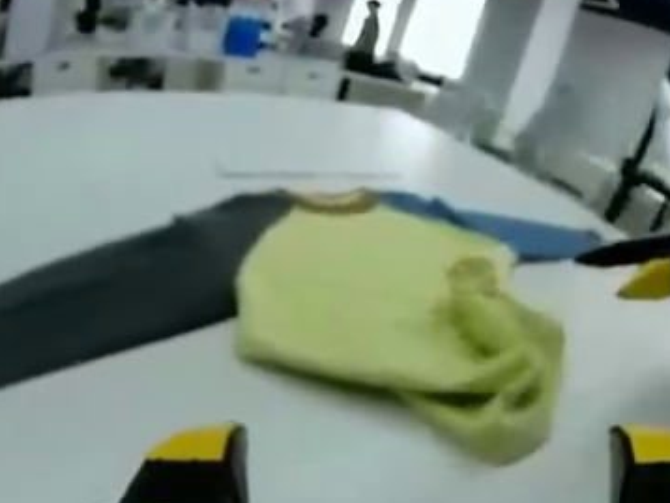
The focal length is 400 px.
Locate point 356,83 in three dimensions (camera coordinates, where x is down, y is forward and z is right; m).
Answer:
(-1.196, 2.658, 0.110)

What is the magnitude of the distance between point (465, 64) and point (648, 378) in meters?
4.763

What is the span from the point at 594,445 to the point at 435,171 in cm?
59.2

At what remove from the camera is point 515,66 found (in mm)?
3619

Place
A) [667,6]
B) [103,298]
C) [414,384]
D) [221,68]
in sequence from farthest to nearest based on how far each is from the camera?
1. [667,6]
2. [221,68]
3. [103,298]
4. [414,384]

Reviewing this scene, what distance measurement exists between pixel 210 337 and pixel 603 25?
5.328 meters

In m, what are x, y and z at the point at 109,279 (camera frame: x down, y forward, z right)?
(0.020, 0.277, -0.181)

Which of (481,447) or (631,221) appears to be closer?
(481,447)

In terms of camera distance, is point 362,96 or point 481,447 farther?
point 362,96

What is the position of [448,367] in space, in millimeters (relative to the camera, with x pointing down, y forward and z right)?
(74, 238, 70)

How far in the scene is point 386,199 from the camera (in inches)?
20.57

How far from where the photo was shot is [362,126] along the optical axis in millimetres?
922

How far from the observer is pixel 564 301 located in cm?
37.4

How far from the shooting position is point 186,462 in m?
0.085

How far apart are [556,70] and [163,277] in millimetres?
4905

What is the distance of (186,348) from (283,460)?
9.8cm

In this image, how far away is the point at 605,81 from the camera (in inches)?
139.30

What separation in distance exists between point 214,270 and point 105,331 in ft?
0.353

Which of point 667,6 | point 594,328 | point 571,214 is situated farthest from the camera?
point 667,6

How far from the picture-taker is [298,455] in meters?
0.186

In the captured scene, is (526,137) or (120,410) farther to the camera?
(526,137)

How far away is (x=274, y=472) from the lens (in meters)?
0.175

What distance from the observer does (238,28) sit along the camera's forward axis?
2136mm
